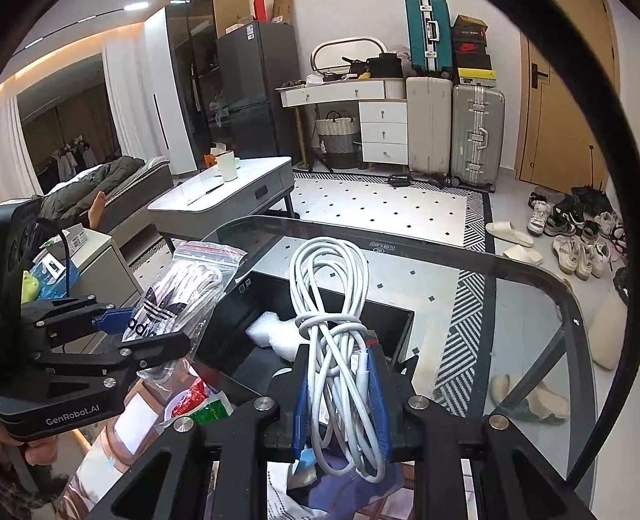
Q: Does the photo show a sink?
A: no
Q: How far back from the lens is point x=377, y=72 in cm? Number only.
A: 147
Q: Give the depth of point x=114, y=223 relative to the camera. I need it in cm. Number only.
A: 134
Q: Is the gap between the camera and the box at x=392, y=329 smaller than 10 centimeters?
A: no
